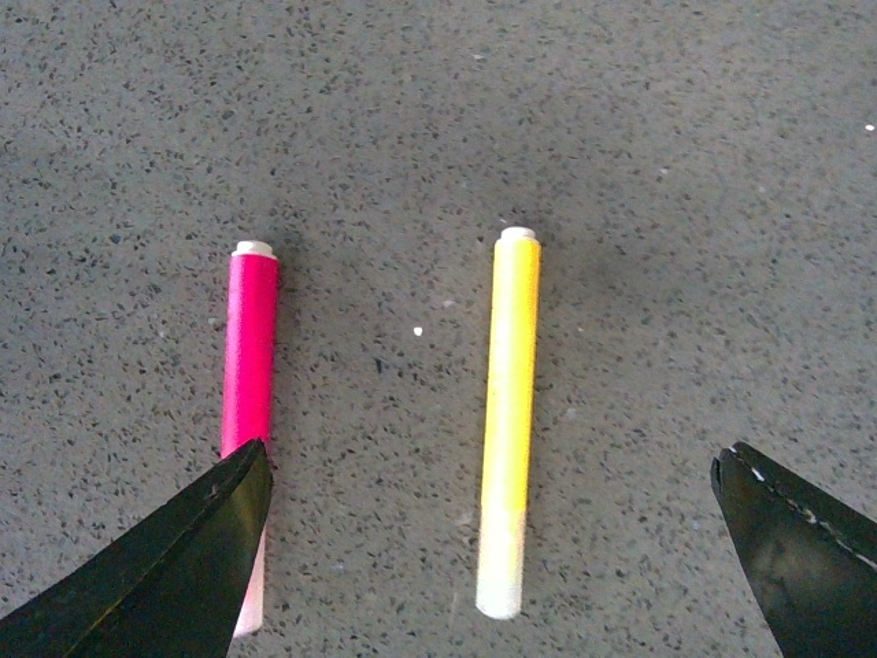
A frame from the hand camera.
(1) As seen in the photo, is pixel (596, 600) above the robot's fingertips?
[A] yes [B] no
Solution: [B]
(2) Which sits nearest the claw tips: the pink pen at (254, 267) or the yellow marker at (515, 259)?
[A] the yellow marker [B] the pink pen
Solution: [A]
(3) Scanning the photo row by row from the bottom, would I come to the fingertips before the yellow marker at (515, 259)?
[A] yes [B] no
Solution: [A]
